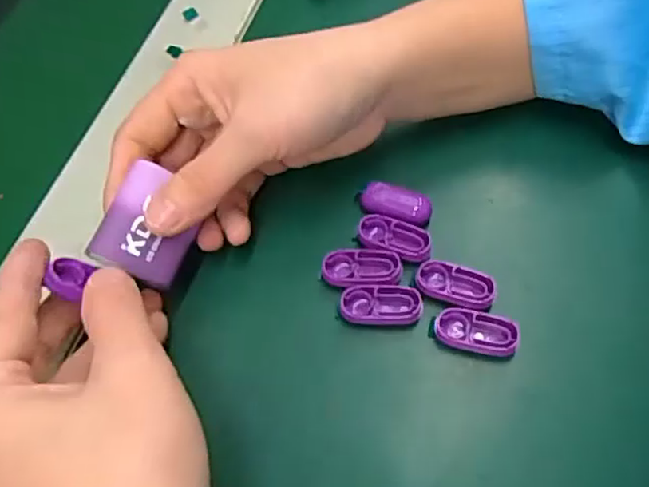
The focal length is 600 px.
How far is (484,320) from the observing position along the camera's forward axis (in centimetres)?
24.3

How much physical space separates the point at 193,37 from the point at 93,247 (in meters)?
0.164

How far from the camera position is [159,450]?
0.175 m

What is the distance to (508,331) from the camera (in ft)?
0.787

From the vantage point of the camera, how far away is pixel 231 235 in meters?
0.260

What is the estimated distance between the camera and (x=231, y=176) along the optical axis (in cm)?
23.4

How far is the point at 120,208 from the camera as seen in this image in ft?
0.790

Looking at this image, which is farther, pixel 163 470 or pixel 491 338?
pixel 491 338

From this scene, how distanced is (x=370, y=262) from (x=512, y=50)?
4.42 inches

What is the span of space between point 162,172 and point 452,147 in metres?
0.133

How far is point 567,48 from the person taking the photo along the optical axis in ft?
0.812

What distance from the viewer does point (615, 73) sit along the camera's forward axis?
0.807 feet

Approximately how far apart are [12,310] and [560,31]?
0.775 ft

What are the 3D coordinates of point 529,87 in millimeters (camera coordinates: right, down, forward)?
(98, -75, 272)

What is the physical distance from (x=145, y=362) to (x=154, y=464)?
3.0 cm

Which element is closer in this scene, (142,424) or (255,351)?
(142,424)

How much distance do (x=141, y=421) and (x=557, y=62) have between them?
0.217m

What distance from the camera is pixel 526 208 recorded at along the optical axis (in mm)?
284

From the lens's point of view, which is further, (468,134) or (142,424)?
(468,134)

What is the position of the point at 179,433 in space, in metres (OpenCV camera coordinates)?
(-0.040, 0.053, 0.180)

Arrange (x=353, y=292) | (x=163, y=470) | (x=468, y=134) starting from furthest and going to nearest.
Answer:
(x=468, y=134) > (x=353, y=292) > (x=163, y=470)

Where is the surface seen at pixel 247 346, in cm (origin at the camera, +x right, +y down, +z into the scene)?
(-3.3, 4.5, 27.4)

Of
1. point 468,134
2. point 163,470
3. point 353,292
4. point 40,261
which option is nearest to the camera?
point 163,470
